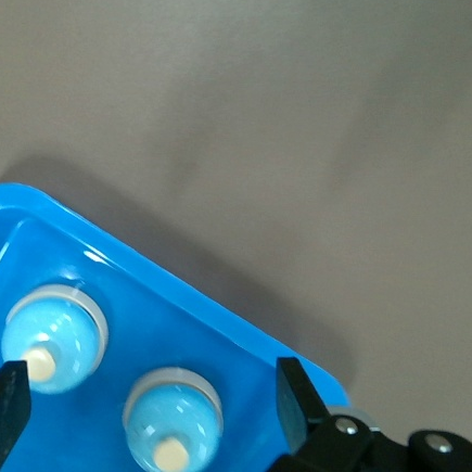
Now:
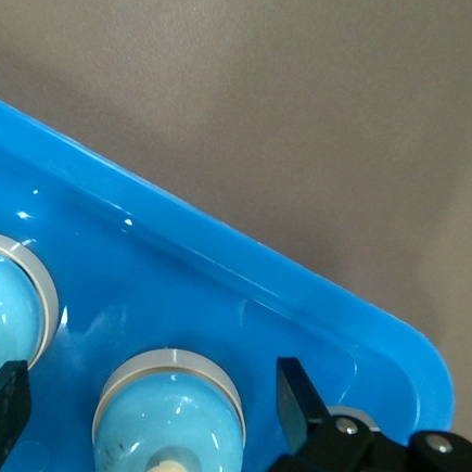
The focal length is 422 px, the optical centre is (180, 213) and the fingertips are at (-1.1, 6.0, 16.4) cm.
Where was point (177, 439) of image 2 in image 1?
[178, 427]
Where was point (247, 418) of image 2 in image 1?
[225, 415]
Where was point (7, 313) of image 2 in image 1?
[81, 342]
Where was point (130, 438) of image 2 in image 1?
[149, 423]
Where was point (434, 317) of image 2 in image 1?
[352, 363]
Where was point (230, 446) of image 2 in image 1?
[211, 434]
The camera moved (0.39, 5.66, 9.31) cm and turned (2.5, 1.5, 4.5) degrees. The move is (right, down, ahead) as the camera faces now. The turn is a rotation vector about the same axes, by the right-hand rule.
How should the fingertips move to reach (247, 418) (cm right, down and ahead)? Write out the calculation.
Match in image 1: (225, 415)
Lens distortion: small, but there's too little parallax to triangulate reliably
Estimated depth ≈ 19.2 cm
Right of the camera = (x - centre x) × depth / focal length = (247 - 180) × 19.2 / 422 = 3.0 cm
Down from the camera = (y - centre y) × depth / focal length = (418 - 213) × 19.2 / 422 = 9.3 cm
Offset = (right, down, depth) - fingertips = (3.0, 9.3, 19.2) - (-1.1, 6.0, 16.4) = (4.1, 3.3, 2.8) cm
Between the fingers? no
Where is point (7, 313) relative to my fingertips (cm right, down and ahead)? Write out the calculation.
Match in image 1: (81, 342)
Lens distortion: small
Corrected for the turn = (81, 342) rotated by (-2.5, -1.5, -4.5) degrees = (79, 371)
Disparity in x = 79 - 7 = 72 px
Pixels from centre = 79 - 180 = -101 px
Depth = (focal length × move right - pixels from centre × move ahead) / disparity = (422 × 0.39 - (-101) × 9.31) / 72 = (164.58 - (-940.31)) / 72 = 1104.89 / 72 = 15.3 cm
Right of the camera = (x - centre x) × depth / focal length = (7 - 180) × 15.3 / 422 = -6.3 cm
Down from the camera = (y - centre y) × depth / focal length = (313 - 213) × 15.3 / 422 = 3.6 cm
Offset = (right, down, depth) - fingertips = (-6.3, 3.6, 15.3) - (-1.1, 6.0, 16.4) = (-5.2, -2.4, -1.1) cm
Between the fingers? no
